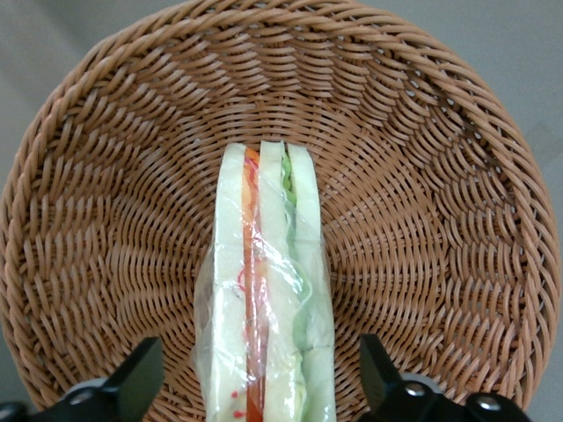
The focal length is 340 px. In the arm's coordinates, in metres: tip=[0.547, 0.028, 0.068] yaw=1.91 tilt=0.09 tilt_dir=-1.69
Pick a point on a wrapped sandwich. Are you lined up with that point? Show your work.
Wrapped sandwich: at (267, 298)
Going straight down, the gripper lands at: (258, 325)
Gap right in the picture ≈ 0.008 m
Gap up in the picture ≈ 0.022 m
Picture right, in the arm's axes = (cos(yaw), sin(yaw)) = (cos(1.91), sin(1.91)) = (-0.333, 0.943)
Picture up, in the arm's axes = (-sin(yaw), cos(yaw)) = (-0.943, -0.333)
Move = gap right × picture right + gap up × picture up = 0.008 × (-0.333, 0.943) + 0.022 × (-0.943, -0.333) = (-0.023, 0.000) m
New position = tip + move = (0.547, 0.028) + (-0.023, 0.000) = (0.524, 0.028) m
Distance to move = √((-0.023)² + 0.000²) = 0.023 m
Lined up (within 0.02 m)? 0.023 ≥ 0.02, so no
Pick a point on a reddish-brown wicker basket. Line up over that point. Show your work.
Reddish-brown wicker basket: at (423, 176)
Going straight down, the gripper lands at: (258, 325)
Gap right in the picture ≈ 0.093 m
Gap up in the picture ≈ 0.069 m
Picture right, in the arm's axes = (cos(yaw), sin(yaw)) = (cos(1.91), sin(1.91)) = (-0.333, 0.943)
Picture up, in the arm's axes = (-sin(yaw), cos(yaw)) = (-0.943, -0.333)
Move = gap right × picture right + gap up × picture up = 0.093 × (-0.333, 0.943) + 0.069 × (-0.943, -0.333) = (-0.096, 0.065) m
New position = tip + move = (0.547, 0.028) + (-0.096, 0.065) = (0.451, 0.093) m
Distance to move = √((-0.096)² + 0.065²) = 0.116 m
Lined up before the move (within 0.02 m)? 0.116 ≥ 0.02, so no
